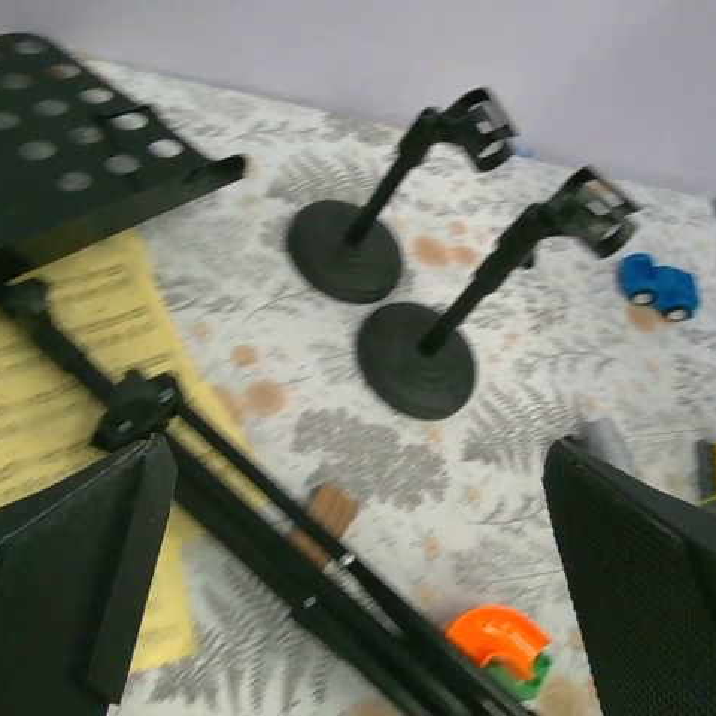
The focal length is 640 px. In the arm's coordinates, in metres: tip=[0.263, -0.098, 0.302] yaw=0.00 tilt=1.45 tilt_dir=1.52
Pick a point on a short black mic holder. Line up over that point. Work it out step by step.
Short black mic holder: pixel (415, 358)
Where the gripper would land: (178, 642)
Offset right in the image: about 0.158 m
Offset up in the image: about 0.229 m
Image right, in the arm's axes = (cos(yaw), sin(yaw)) = (cos(0.00), sin(0.00)) = (1.000, 0.000)
Image up, in the arm's axes = (-sin(yaw), cos(yaw)) = (0.000, 1.000)
Move = offset right * image right + offset up * image up = 0.158 * (1.000, 0.000) + 0.229 * (0.000, 1.000) = (0.158, 0.229) m
Target = tip + move = (0.263, -0.098) + (0.158, 0.229) = (0.421, 0.131) m
Distance to move = sqrt(0.158^2 + 0.229^2) = 0.278 m
Already lined up (within 0.02 m)? 0.278 >= 0.02, so no
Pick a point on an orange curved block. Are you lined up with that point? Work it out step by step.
Orange curved block: pixel (494, 633)
Where the gripper would land: (178, 642)
Offset right in the image: about 0.199 m
Offset up in the image: about 0.013 m
Image right, in the arm's axes = (cos(yaw), sin(yaw)) = (cos(0.00), sin(0.00)) = (1.000, 0.000)
Image up, in the arm's axes = (-sin(yaw), cos(yaw)) = (0.000, 1.000)
Move = offset right * image right + offset up * image up = 0.199 * (1.000, 0.000) + 0.013 * (0.000, 1.000) = (0.199, 0.013) m
Target = tip + move = (0.263, -0.098) + (0.199, 0.013) = (0.462, -0.085) m
Distance to move = sqrt(0.199^2 + 0.013^2) = 0.199 m
Lined up (within 0.02 m)? 0.199 >= 0.02, so no
